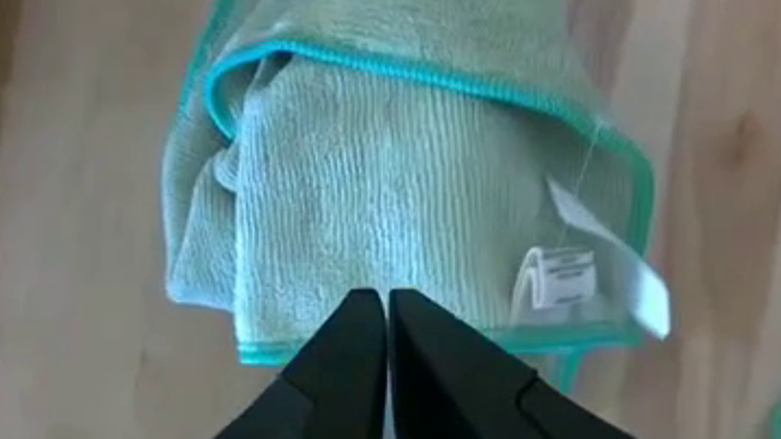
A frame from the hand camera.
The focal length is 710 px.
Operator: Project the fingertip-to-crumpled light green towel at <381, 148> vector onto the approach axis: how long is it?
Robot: 8.9 centimeters
